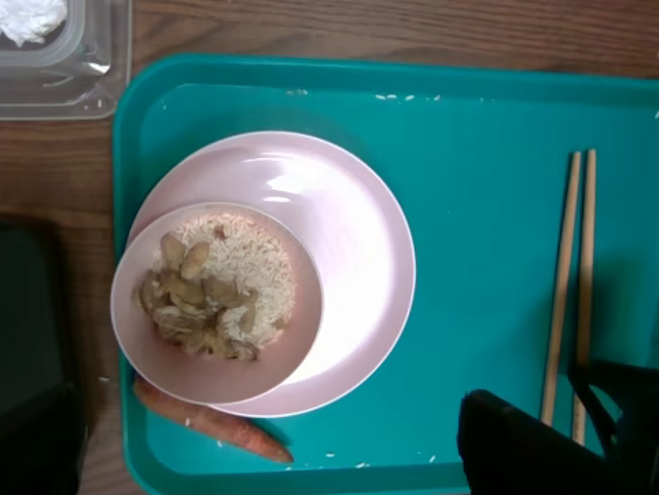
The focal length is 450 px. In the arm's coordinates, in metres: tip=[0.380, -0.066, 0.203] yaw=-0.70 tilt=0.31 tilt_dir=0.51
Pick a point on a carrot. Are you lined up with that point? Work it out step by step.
Carrot: pixel (224, 426)
Spot straight below the gripper: (238, 254)
Error right in the picture ≈ -0.009 m
Error up in the picture ≈ -0.116 m
Picture right, in the arm's axes = (cos(yaw), sin(yaw)) = (cos(-0.70), sin(-0.70)) = (0.765, -0.644)
Picture up, in the arm's axes = (-sin(yaw), cos(yaw)) = (0.644, 0.765)
Move = error right * picture right + error up * picture up = -0.009 * (0.765, -0.644) + (-0.116) * (0.644, 0.765) = (-0.082, -0.083) m
Goal = tip + move = (0.380, -0.066) + (-0.082, -0.083) = (0.298, -0.149) m
Distance to move = sqrt((-0.082)^2 + (-0.083)^2) = 0.117 m
Lined up (within 0.02 m)? 0.117 >= 0.02, so no
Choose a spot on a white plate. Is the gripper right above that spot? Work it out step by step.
White plate: pixel (279, 172)
Spot straight below the gripper: (238, 254)
Error right in the picture ≈ 0.027 m
Error up in the picture ≈ 0.050 m
Picture right, in the arm's axes = (cos(yaw), sin(yaw)) = (cos(-0.70), sin(-0.70)) = (0.765, -0.644)
Picture up, in the arm's axes = (-sin(yaw), cos(yaw)) = (0.644, 0.765)
Move = error right * picture right + error up * picture up = 0.027 * (0.765, -0.644) + 0.050 * (0.644, 0.765) = (0.053, 0.021) m
Goal = tip + move = (0.380, -0.066) + (0.053, 0.021) = (0.433, -0.045) m
Distance to move = sqrt(0.053^2 + 0.021^2) = 0.057 m
Lined up (within 0.02 m)? 0.057 >= 0.02, so no
